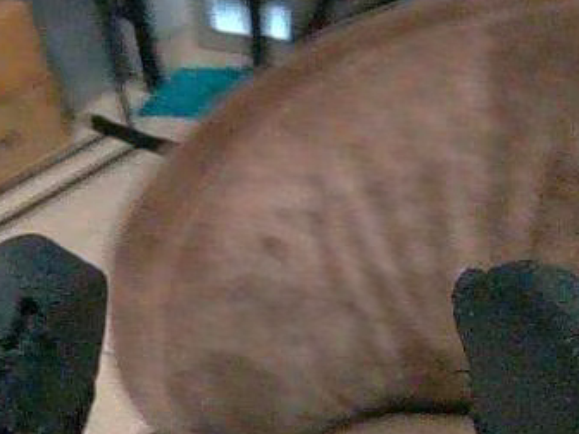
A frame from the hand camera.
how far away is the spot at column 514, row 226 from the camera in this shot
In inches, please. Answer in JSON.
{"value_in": 20.6}
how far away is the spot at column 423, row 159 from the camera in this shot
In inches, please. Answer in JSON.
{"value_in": 20.8}
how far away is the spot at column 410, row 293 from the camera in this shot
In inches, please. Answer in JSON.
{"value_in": 21.6}
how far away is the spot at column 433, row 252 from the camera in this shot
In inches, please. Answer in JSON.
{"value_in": 21.2}
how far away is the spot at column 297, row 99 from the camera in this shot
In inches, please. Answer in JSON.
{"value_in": 20.9}
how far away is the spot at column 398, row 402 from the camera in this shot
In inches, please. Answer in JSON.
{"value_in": 23.5}
